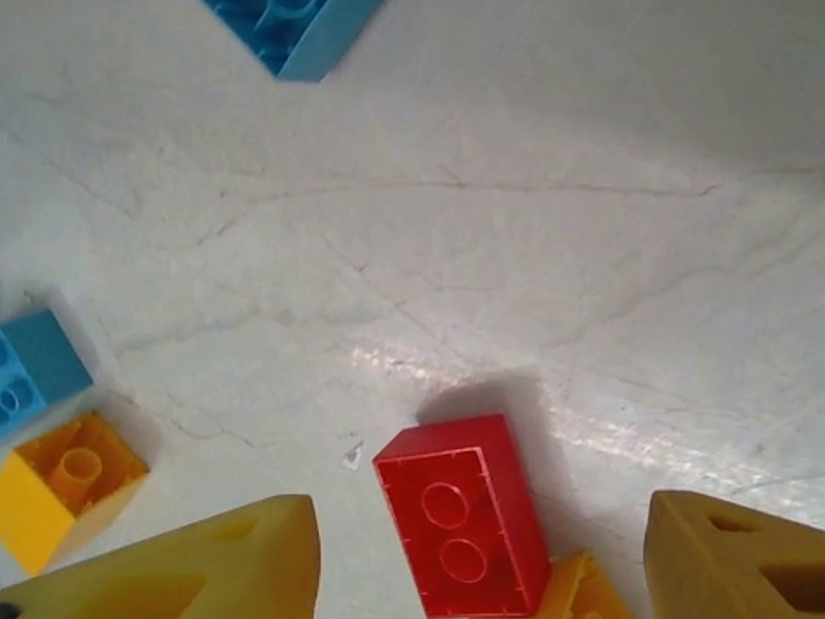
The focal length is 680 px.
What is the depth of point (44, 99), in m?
0.220
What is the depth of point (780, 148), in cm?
14.8
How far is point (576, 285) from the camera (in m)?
0.171
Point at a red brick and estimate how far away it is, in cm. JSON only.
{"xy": [460, 515], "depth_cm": 17.4}
